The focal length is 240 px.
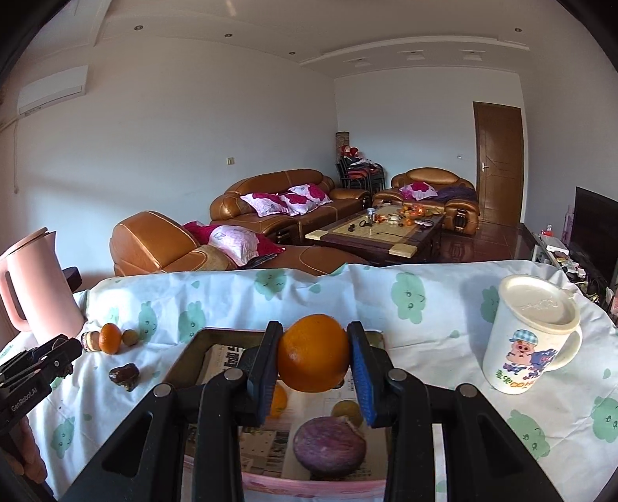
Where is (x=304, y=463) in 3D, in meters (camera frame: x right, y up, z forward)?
(-0.004, -0.136, 0.110)

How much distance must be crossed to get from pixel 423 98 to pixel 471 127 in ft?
3.15

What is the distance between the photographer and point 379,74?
348.5 cm

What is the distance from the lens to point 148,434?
4.2 cm

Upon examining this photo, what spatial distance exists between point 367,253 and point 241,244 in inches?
29.89

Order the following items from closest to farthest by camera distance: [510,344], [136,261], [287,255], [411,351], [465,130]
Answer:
[510,344] → [411,351] → [136,261] → [287,255] → [465,130]

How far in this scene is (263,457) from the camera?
13.9 cm

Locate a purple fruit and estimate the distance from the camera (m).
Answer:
[330,449], 0.109 m

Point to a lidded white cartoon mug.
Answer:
(532, 330)

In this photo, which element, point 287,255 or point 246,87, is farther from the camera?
point 246,87

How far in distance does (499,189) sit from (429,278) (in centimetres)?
425.3

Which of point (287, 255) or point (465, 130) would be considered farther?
point (465, 130)

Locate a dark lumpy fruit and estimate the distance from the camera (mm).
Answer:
(124, 376), 189 mm

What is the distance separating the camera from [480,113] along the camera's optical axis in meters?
2.77

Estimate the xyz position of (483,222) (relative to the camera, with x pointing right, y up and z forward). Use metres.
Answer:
(2.985, 0.540, 3.333)

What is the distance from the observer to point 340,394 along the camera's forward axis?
7.79 inches

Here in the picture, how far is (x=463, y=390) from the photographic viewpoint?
0.06m

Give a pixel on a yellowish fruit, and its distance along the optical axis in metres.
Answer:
[347, 410], 0.160 metres

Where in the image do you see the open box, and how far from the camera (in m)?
(184,357), 0.204 m

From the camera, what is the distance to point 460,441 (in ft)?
0.14

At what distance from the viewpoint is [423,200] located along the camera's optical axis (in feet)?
9.88

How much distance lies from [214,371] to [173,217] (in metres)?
2.47
